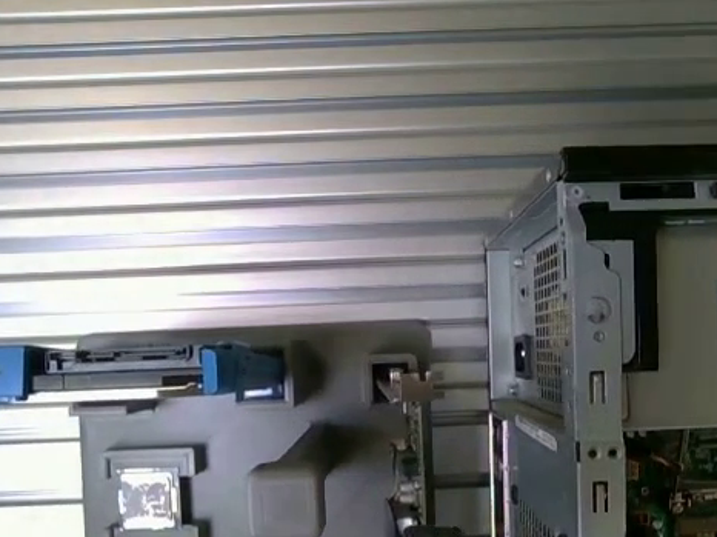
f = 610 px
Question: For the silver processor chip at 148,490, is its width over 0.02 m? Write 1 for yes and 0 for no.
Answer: 1

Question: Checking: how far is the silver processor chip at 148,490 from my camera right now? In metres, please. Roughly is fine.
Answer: ~0.36 m

